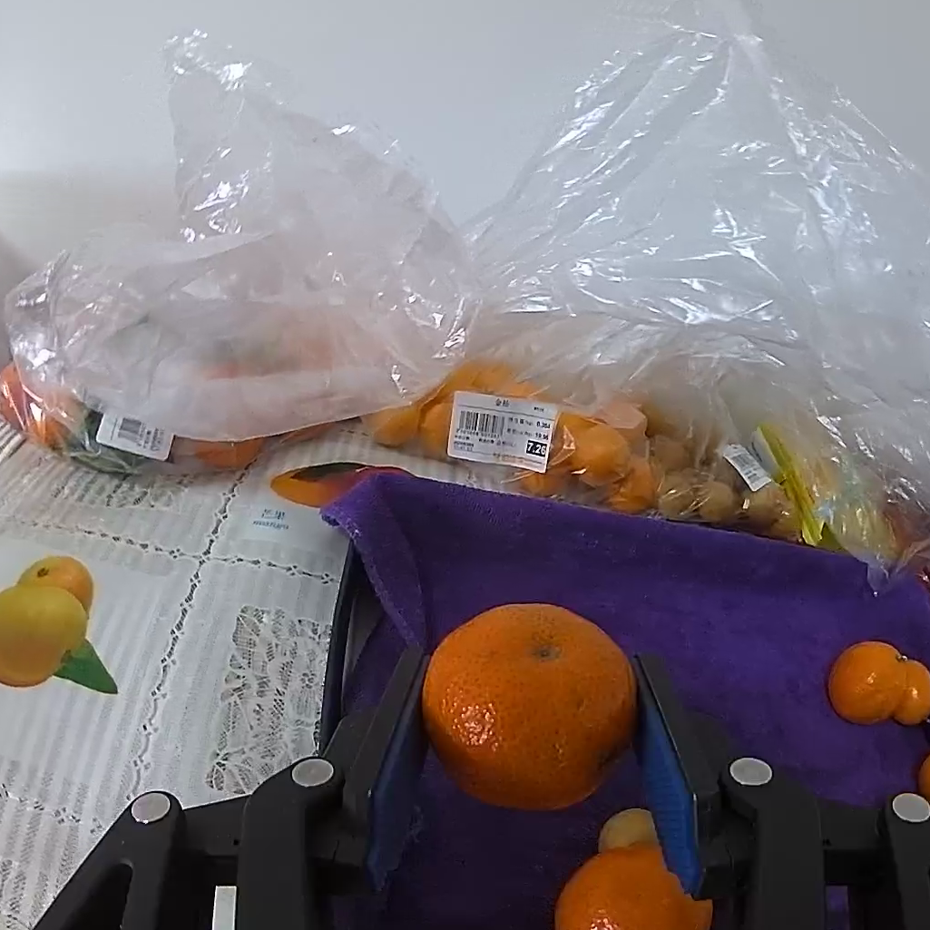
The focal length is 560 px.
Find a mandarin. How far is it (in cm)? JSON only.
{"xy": [529, 705], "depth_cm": 9.3}
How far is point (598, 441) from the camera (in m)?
0.297
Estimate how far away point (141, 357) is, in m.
0.183
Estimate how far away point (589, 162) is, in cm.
17.1
